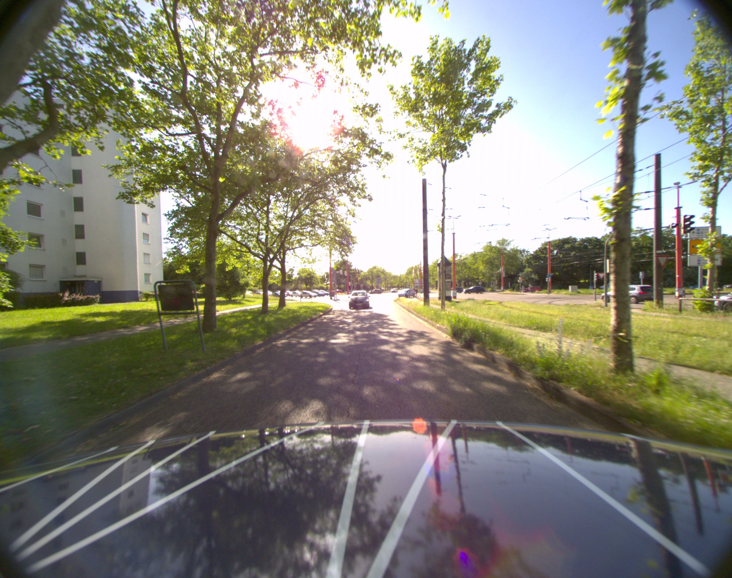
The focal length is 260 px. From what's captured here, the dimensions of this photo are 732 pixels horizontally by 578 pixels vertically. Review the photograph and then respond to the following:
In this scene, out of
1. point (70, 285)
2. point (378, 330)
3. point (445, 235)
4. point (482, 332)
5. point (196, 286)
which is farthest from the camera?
point (196, 286)

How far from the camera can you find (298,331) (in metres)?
10.9

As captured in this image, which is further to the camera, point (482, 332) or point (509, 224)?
point (509, 224)

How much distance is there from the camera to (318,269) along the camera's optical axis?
99.9ft

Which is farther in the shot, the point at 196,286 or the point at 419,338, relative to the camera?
the point at 196,286

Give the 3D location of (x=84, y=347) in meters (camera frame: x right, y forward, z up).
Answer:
(-8.22, 7.47, -1.61)

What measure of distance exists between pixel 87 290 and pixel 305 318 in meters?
26.3

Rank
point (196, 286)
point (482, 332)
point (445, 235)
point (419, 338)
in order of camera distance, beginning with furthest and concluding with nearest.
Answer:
point (196, 286) > point (445, 235) > point (419, 338) > point (482, 332)

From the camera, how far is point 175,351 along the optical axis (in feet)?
22.2

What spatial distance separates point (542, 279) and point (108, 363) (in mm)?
82032

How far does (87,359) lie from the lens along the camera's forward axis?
622 centimetres

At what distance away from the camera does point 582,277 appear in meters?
65.9

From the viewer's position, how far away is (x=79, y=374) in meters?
4.96

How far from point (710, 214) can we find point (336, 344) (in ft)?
56.8

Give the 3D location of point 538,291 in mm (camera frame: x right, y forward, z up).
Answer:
(36235, 54575, 61)

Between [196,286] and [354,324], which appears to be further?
[196,286]

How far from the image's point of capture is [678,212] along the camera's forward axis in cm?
2832

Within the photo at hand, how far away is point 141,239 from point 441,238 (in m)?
40.7

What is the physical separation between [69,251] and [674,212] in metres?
63.9

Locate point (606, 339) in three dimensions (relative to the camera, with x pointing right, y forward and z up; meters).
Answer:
(6.10, 6.56, -1.23)

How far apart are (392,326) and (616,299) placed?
8666 mm

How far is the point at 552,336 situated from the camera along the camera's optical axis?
7.84 m

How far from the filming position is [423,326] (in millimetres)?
11103
